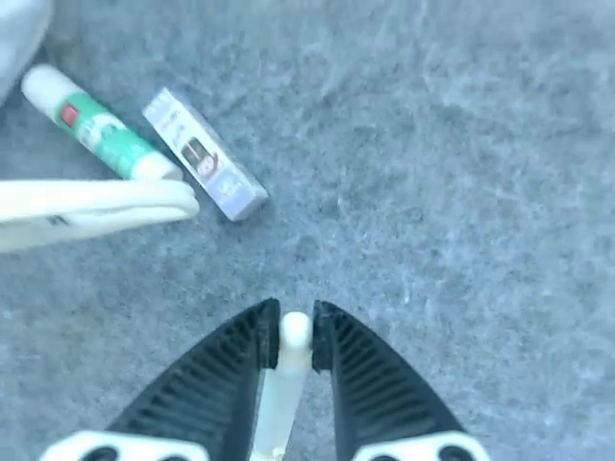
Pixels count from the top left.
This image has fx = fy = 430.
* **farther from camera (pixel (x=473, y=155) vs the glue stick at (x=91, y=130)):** glue stick at (x=91, y=130)
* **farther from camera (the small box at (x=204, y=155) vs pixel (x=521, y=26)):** small box at (x=204, y=155)
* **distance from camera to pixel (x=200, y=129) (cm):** 17.9
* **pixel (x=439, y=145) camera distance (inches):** 6.5
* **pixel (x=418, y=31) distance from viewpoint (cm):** 16.3
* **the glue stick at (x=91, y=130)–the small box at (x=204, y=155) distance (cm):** 5.6
